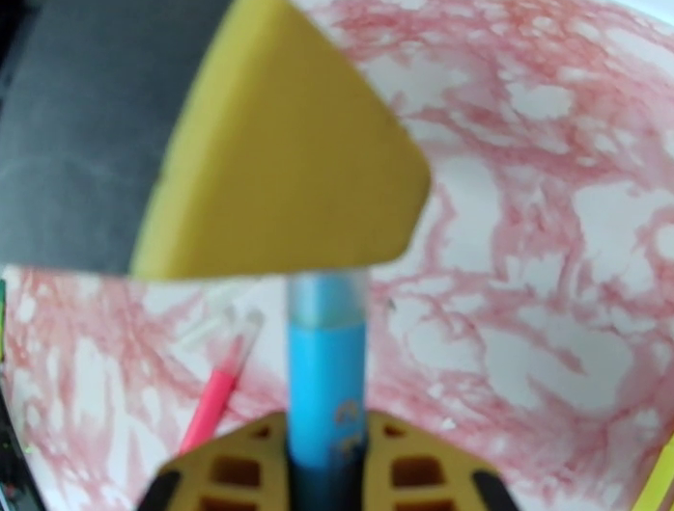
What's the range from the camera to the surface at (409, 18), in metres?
0.317 metres
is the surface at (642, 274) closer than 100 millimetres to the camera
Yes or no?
No
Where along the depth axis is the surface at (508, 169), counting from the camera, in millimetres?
228 millimetres
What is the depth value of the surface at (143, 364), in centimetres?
26.6 centimetres
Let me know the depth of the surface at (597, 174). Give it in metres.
0.204 metres
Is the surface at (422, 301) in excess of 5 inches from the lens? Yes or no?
Yes
